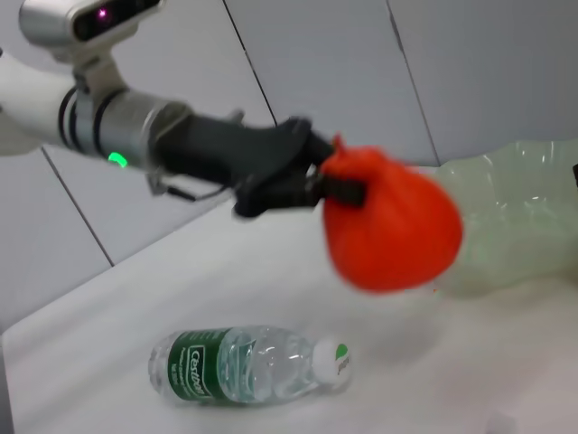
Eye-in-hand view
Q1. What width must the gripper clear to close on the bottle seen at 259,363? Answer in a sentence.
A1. In reality, the bottle seen at 259,363 is 58 millimetres wide.

